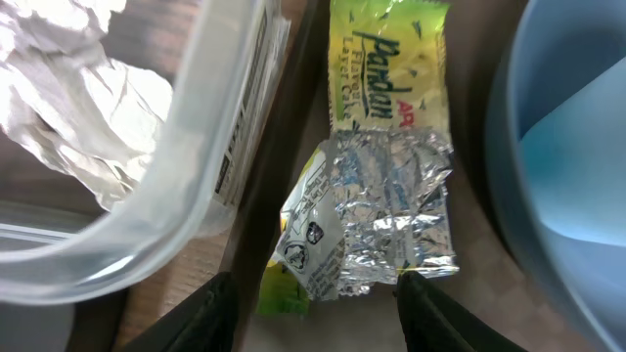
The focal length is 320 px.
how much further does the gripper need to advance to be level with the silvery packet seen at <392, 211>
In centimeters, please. 4.1 centimeters
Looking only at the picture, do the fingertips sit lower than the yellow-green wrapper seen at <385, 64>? Yes
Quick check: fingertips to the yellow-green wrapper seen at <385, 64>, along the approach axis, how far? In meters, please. 0.085 meters
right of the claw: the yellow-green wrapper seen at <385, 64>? Yes
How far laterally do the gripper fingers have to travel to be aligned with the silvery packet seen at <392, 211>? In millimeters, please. Right by 33 millimeters
